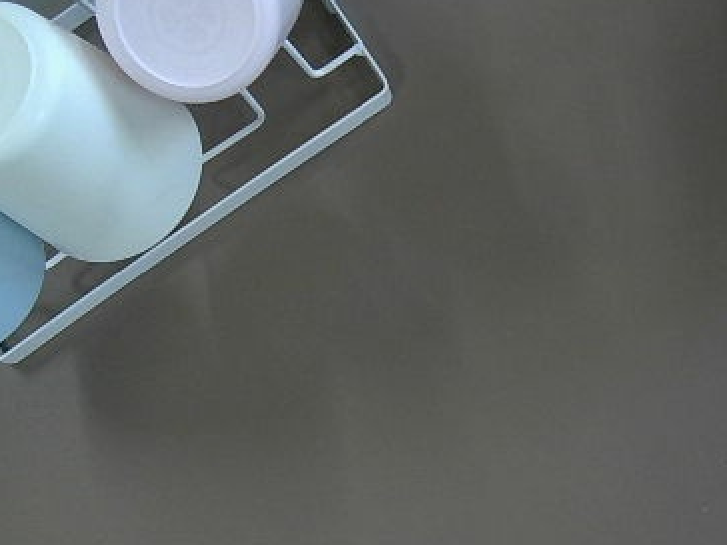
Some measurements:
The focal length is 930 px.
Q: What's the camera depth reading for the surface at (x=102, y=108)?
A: 0.312 m
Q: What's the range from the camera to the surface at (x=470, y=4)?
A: 0.451 m
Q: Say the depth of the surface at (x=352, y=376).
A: 0.426 m
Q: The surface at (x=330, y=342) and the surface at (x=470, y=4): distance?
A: 0.174 m
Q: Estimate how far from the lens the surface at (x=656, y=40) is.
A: 0.433 m
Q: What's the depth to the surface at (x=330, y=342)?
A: 0.431 m
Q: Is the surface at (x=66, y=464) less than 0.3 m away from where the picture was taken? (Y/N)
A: N
